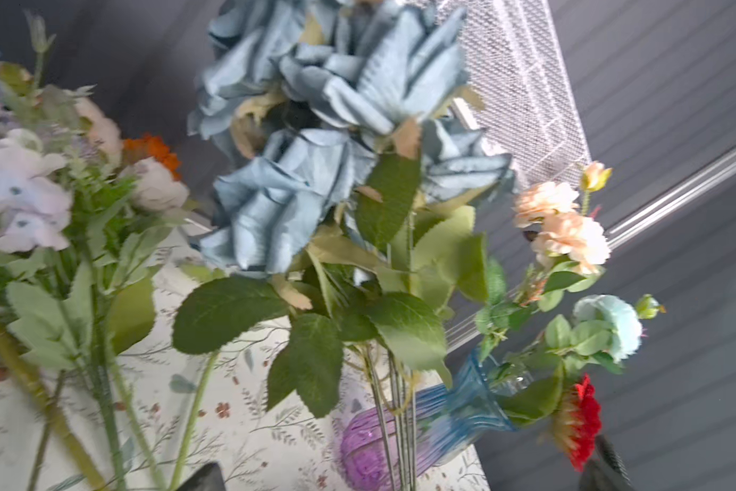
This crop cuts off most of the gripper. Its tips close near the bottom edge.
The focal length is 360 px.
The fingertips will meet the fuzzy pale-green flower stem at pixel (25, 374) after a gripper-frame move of 10.2 in left, 3.2 in down and 5.4 in forward.
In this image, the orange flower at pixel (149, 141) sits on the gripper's left.
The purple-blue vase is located 13.5 in from the end effector's fingertips.
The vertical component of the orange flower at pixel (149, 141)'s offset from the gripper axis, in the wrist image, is 1.4 in up.
